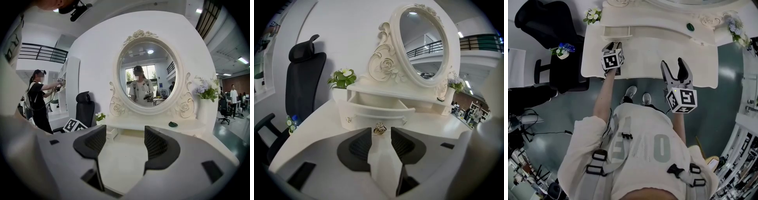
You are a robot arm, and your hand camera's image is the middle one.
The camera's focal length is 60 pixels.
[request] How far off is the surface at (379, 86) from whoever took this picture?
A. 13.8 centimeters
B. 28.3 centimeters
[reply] B. 28.3 centimeters
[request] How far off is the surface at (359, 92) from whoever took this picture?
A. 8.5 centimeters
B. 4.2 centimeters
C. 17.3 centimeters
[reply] C. 17.3 centimeters
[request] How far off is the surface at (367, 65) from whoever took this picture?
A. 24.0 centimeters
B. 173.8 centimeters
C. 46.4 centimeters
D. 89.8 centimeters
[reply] A. 24.0 centimeters
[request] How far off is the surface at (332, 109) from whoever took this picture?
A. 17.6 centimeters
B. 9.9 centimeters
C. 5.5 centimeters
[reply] A. 17.6 centimeters
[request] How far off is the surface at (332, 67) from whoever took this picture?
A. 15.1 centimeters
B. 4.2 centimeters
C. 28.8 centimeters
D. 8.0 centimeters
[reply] C. 28.8 centimeters
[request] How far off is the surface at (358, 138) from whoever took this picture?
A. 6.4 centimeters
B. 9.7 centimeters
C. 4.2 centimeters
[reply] A. 6.4 centimeters
